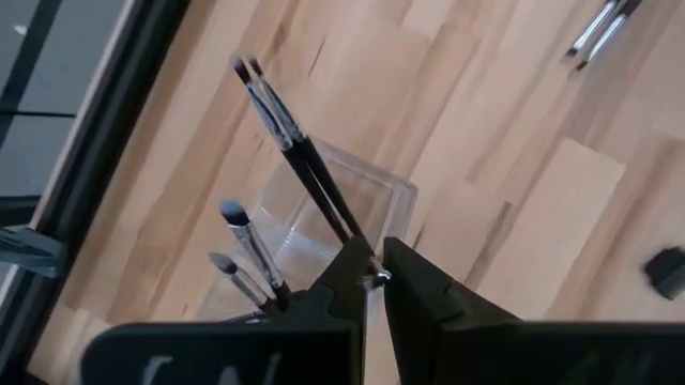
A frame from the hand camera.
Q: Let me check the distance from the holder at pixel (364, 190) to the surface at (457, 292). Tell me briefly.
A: I get 15.5 cm.
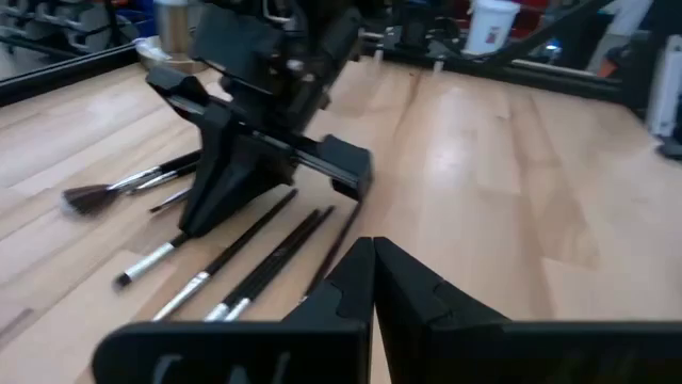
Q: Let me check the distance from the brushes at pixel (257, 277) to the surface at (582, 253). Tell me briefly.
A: I get 24.4 cm.
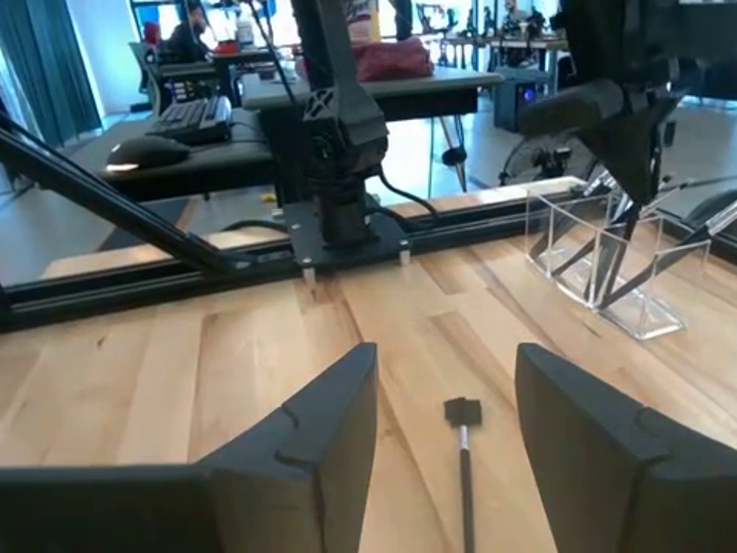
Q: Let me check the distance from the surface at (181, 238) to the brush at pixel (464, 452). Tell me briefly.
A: I get 35.4 cm.
